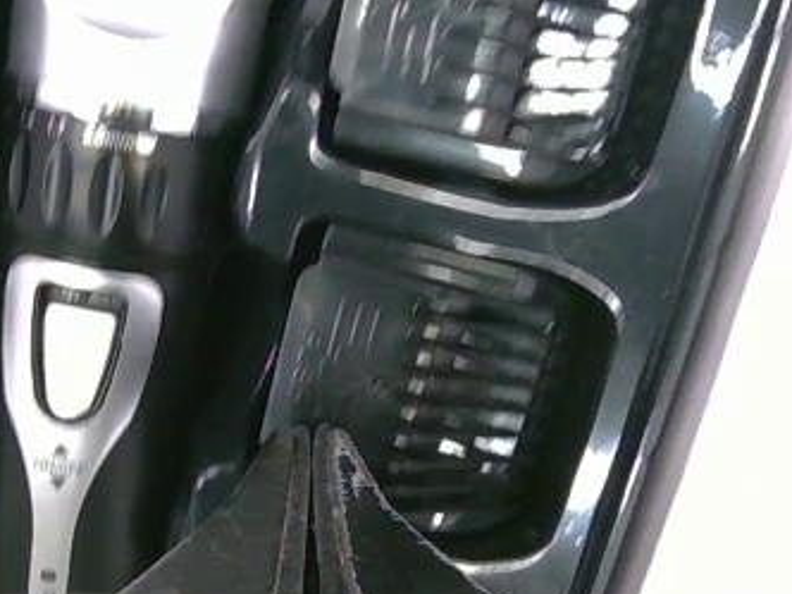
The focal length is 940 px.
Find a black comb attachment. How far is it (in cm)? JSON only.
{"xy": [449, 359], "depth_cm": 15.0}
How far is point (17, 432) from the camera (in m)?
0.150
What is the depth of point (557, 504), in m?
0.155
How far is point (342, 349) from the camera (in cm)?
14.9
